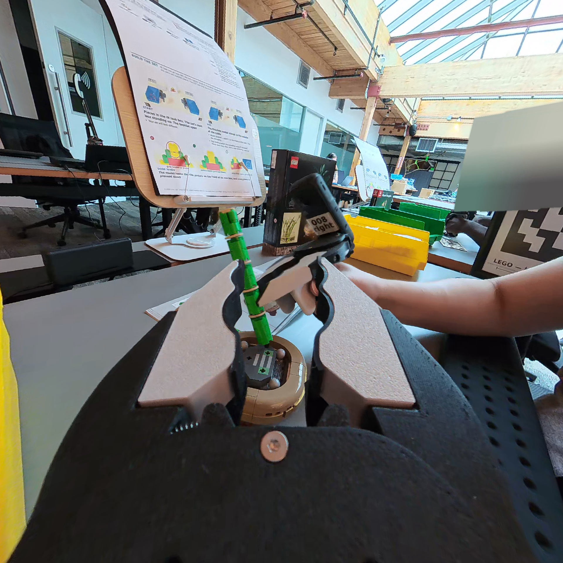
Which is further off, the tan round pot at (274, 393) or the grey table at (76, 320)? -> grey table
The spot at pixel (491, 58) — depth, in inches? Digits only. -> 174.3
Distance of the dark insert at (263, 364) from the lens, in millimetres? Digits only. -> 226
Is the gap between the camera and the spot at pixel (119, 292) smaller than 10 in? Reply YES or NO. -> NO
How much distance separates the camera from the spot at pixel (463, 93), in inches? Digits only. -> 187.0
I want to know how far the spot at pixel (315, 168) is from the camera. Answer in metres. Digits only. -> 0.625
